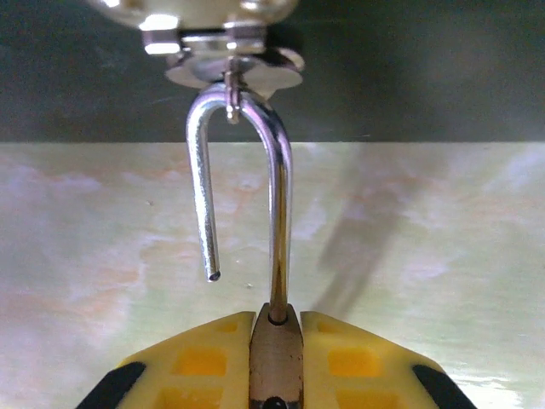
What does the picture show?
A silver U-shaped metal shackle hangs through a metal latch fitting, with yellow gripper fingers below it.
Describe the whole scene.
A shiny metal fitting at the top has a silver U-shaped shackle hooked through it, with one end of the shackle hanging free. Two yellow gripper fingers with black parts sit at the bottom, with a brownish metallic piece between them at the shackle's other end. Behind them are a dark band and a pale, marbled surface with soft green and pink tones.
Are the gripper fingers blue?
No, the gripper fingers are yellow with black parts.
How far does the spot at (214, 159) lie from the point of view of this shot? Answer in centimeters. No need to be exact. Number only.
11
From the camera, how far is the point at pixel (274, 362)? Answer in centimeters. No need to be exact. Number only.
7
